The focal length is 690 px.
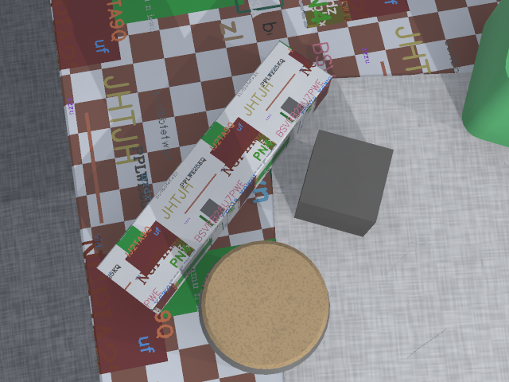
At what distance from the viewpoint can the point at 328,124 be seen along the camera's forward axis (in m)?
0.49

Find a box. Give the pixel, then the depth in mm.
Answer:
(216, 177), 444 mm

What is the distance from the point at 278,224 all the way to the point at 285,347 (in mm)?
159

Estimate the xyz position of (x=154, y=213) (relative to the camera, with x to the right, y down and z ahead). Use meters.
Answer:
(-0.063, 0.014, 0.438)

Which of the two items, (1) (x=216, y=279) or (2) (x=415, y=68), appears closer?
(1) (x=216, y=279)

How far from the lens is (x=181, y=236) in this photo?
43.4 cm

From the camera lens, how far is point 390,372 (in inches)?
17.75

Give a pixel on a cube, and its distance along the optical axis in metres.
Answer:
(343, 183), 0.431 metres

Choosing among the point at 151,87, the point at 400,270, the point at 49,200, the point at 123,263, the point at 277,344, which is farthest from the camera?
the point at 49,200

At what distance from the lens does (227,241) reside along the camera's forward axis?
18.58 inches

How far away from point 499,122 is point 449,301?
0.12 m

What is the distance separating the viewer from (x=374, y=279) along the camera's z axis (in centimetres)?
46.5

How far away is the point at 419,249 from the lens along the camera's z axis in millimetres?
471

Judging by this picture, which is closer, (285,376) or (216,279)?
(216,279)

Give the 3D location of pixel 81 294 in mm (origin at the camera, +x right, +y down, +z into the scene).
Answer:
(-331, 197, 1324)

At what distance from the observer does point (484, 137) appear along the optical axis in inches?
19.13

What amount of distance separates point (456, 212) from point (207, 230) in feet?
0.57

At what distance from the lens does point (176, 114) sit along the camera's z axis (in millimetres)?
494

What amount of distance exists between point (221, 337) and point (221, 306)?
14mm
